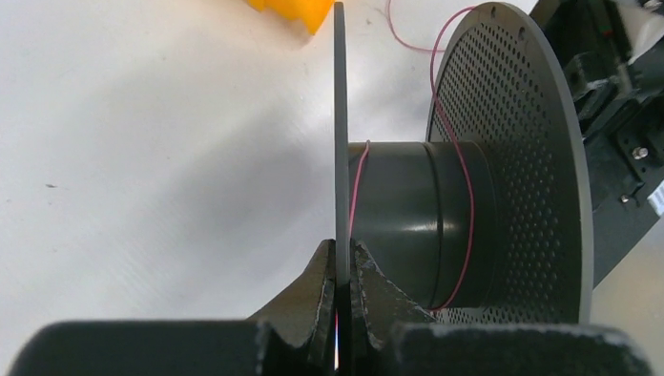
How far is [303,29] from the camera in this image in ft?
1.245

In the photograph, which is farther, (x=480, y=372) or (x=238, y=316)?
(x=238, y=316)

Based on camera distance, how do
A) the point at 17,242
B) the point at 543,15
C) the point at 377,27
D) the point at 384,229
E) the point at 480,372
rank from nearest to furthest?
the point at 480,372 → the point at 384,229 → the point at 543,15 → the point at 17,242 → the point at 377,27

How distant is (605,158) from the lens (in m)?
0.446

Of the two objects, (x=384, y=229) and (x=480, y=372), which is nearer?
(x=480, y=372)

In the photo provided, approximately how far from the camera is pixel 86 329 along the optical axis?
3.4 centimetres

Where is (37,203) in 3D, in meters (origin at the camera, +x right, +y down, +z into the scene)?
(-0.230, 0.013, 0.332)

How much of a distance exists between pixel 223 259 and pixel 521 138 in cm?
27.9

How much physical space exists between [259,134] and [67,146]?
151 millimetres

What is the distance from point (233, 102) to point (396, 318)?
1.044ft

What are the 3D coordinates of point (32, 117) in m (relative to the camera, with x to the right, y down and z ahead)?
(-0.234, -0.055, 0.333)

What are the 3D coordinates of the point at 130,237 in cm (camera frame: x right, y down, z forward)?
(-16.5, 4.0, 34.4)

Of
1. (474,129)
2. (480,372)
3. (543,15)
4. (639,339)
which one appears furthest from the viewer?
(639,339)

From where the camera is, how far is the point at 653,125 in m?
0.452

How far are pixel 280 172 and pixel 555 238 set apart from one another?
27.6 centimetres

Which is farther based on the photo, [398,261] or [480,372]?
[398,261]

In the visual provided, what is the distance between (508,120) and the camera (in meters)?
0.152

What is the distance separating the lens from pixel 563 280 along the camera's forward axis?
0.115 metres

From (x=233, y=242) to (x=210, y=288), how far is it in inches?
1.69

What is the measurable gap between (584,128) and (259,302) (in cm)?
29.4

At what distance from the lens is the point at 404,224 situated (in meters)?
0.161

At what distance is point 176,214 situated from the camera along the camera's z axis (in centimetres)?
35.2

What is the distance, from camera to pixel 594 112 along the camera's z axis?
263mm
